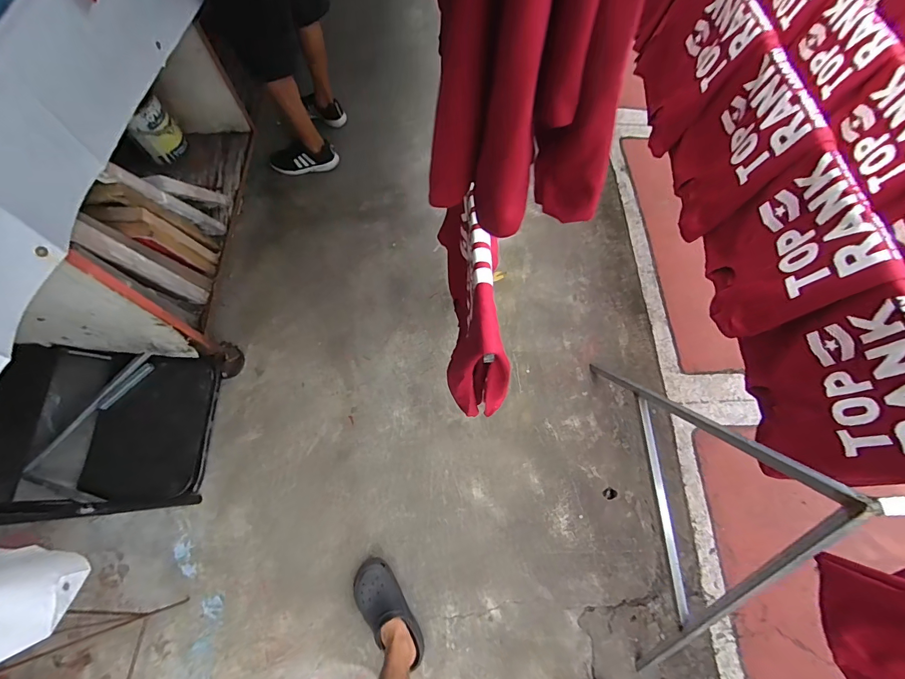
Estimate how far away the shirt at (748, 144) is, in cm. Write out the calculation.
Edges: (679, 225), (820, 113)
Physical size ≈ 38.5 cm
Size in pixels = √((820 - 679)² + (225 - 113)²) = 180 px
Focal length ≈ 390 px
Depth = focal length × physical size / size in pixels = 390 × 38.5 / 180 = 83.4 cm
